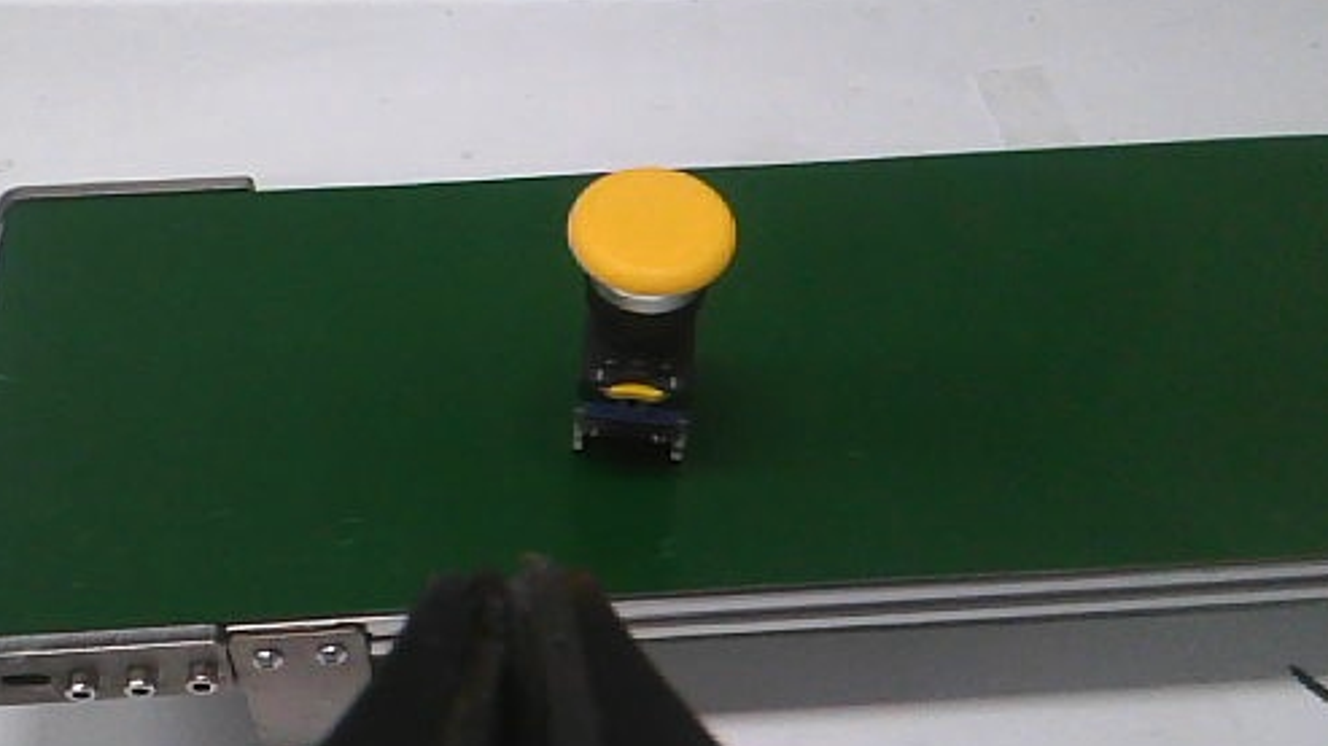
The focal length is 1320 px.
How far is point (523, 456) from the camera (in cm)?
34.8
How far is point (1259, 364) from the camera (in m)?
0.367
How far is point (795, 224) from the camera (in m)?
0.401
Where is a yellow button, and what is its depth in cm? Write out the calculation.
Location: (650, 230)
Endpoints: (569, 231), (734, 231)
Span in pixels = 734 - 569 = 165 px
Actual span ≈ 3.6 cm
Distance from the camera = focal length · actual span / span in pixels = 1320 · 3.6 / 165 = 28.8 cm
